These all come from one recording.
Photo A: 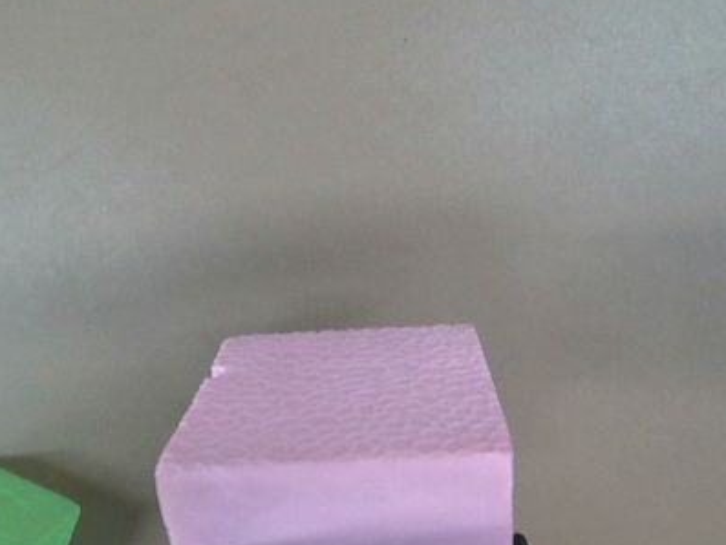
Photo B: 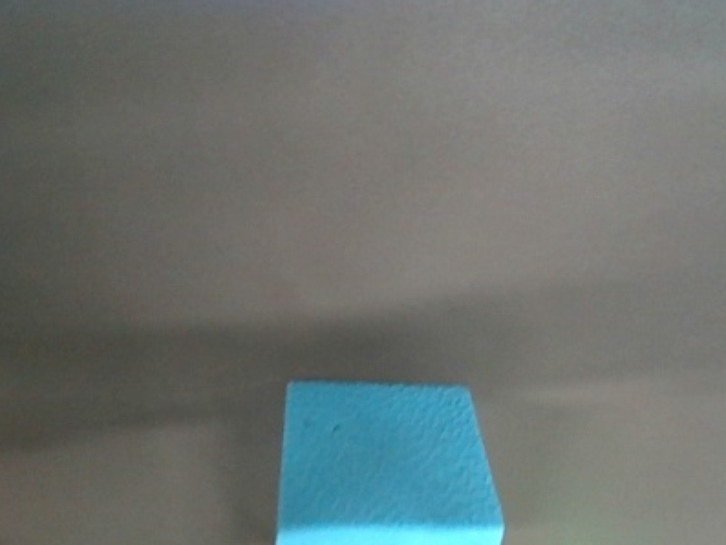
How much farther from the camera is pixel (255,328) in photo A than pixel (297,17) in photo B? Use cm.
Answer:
16.6 centimetres.
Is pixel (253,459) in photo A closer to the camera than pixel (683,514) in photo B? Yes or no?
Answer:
Yes.
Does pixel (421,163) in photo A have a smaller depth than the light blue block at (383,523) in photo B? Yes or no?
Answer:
No.
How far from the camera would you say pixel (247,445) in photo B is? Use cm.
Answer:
23.7 centimetres.
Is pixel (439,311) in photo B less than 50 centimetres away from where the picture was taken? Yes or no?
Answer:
Yes.
